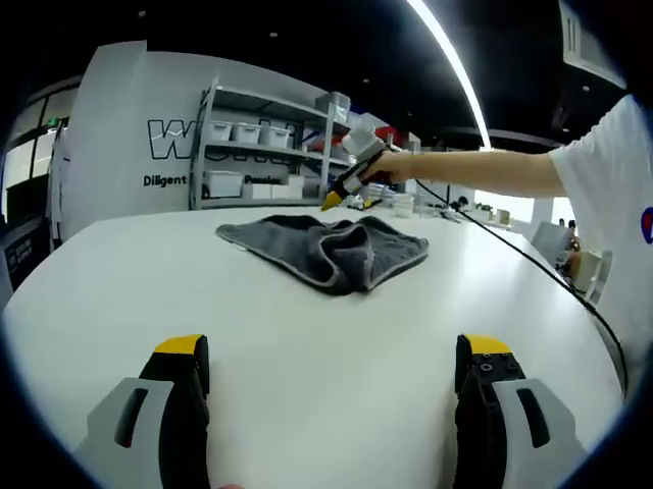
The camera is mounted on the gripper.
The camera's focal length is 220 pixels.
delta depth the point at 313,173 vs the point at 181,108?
165.2 centimeters
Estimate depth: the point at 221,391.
9.1 centimeters
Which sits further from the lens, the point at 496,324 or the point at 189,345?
the point at 496,324
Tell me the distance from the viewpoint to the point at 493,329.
16.2 centimeters
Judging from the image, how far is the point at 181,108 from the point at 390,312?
275.3 centimeters
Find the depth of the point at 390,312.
20.1 centimeters
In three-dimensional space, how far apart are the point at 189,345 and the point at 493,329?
25.1 centimeters
